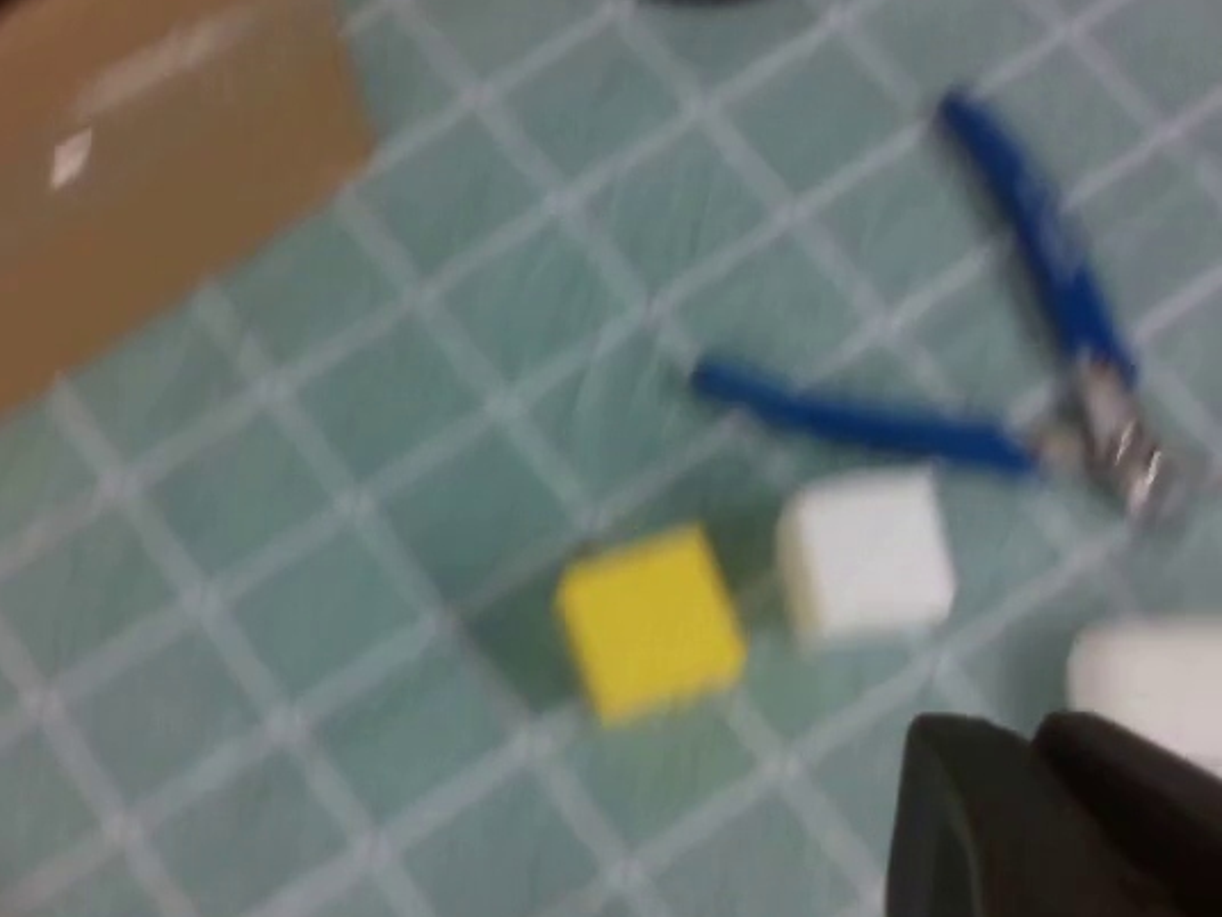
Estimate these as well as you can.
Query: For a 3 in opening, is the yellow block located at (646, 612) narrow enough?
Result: Yes.
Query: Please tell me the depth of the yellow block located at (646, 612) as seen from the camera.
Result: The yellow block located at (646, 612) sits 313 mm from the camera.
